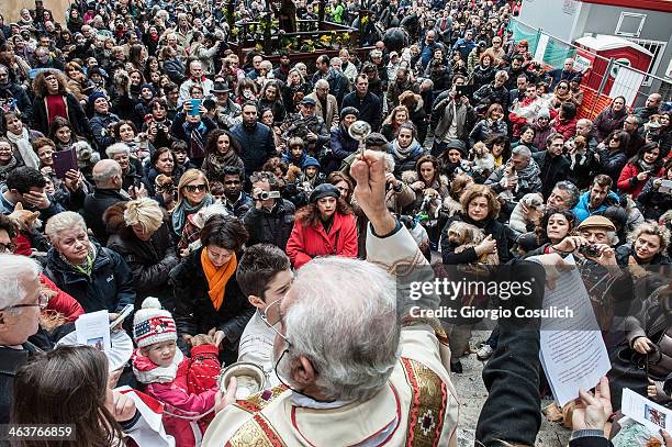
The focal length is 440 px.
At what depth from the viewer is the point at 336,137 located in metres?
6.11

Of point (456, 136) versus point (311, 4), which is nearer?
point (456, 136)

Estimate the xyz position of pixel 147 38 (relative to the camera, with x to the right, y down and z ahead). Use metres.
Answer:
(-4.95, -4.85, 11.60)

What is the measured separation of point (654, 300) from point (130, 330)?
369 cm

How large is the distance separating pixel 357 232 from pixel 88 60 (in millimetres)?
6993

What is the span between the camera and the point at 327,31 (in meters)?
13.1

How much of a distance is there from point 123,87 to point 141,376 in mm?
6115

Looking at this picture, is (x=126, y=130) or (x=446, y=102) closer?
(x=126, y=130)

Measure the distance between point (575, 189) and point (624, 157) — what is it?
2032 millimetres

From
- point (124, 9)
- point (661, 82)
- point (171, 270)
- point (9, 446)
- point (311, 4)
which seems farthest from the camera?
point (311, 4)

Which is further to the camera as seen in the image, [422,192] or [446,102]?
[446,102]

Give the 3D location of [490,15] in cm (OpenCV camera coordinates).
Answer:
(597, -803, 1708)

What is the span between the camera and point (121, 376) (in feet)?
7.04

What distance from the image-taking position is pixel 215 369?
2.37m

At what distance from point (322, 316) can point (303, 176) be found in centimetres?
427

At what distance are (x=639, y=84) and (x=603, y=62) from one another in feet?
4.08

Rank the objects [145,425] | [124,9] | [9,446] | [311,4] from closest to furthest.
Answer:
[9,446], [145,425], [124,9], [311,4]

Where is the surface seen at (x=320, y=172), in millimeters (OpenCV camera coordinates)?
(-200, -636, 5559)

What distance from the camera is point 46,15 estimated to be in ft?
38.9

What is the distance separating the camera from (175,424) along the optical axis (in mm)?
2062

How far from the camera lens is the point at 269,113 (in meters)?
6.27

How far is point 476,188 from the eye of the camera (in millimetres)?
3736

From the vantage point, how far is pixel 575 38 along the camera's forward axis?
45.5ft
